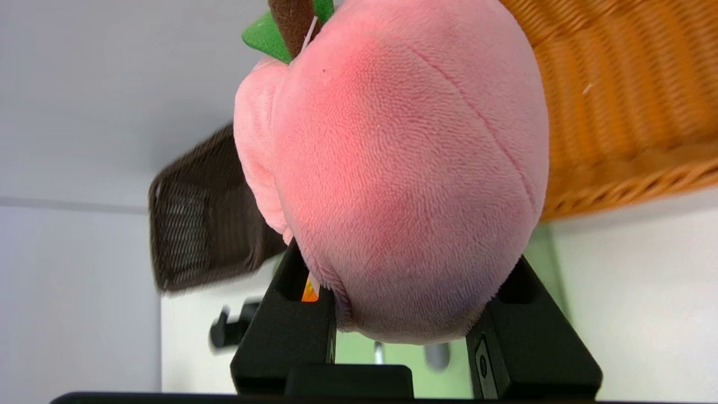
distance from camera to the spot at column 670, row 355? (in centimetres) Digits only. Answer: 26.5
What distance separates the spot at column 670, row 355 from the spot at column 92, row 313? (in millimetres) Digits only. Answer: 847
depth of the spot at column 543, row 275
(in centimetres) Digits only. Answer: 32.1
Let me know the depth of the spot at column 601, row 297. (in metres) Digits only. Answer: 0.296
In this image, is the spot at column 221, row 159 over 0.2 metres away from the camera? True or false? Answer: True
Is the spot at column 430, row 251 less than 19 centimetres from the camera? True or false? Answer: True
